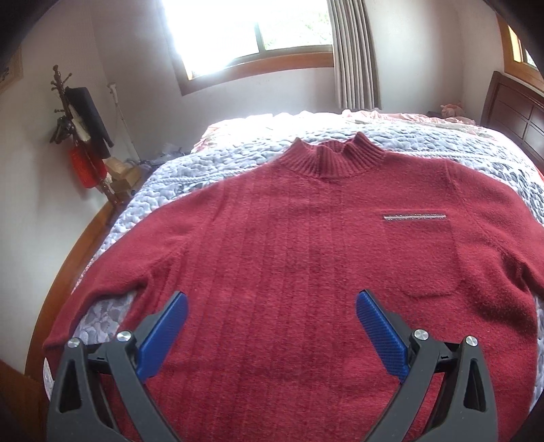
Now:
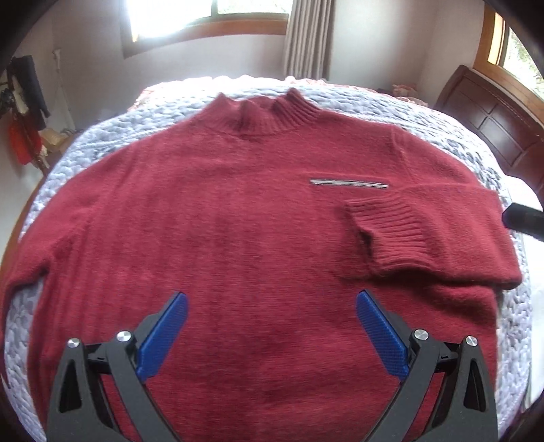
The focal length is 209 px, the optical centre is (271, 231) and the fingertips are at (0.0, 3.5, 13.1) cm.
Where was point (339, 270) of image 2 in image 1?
[408, 289]
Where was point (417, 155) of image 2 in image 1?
[468, 185]
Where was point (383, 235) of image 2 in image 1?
[443, 259]
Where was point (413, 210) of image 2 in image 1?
[467, 235]
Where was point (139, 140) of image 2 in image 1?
[225, 178]
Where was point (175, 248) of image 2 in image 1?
[275, 273]
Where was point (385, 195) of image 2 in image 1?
[443, 224]
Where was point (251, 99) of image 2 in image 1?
[325, 144]
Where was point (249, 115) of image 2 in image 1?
[326, 160]
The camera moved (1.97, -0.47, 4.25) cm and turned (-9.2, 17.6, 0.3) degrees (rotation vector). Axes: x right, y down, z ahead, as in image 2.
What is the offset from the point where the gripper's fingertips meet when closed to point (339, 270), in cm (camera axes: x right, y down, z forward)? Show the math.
In image 1: (408, 289)
Lens distortion: too large to triangulate
Depth ~ 14.9 cm
Right of the camera ~ 5.1 cm
Down from the camera ~ 2.9 cm
From the fingertips = (right, down, depth) - fingertips = (5.1, 2.9, 14.9) - (0.0, 3.5, 13.1) = (5.1, -0.6, 1.8) cm
Is that point where the fingertips would close? no
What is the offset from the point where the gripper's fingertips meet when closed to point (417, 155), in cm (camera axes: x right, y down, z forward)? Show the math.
In image 1: (468, 185)
Lens distortion: too large to triangulate
Depth ~ 20.6 cm
Right of the camera ~ 18.6 cm
Down from the camera ~ -9.7 cm
From the fingertips = (right, down, depth) - fingertips = (18.6, -9.7, 20.6) - (0.0, 3.5, 13.1) = (18.6, -13.2, 7.5) cm
Is that point where the fingertips would close? no
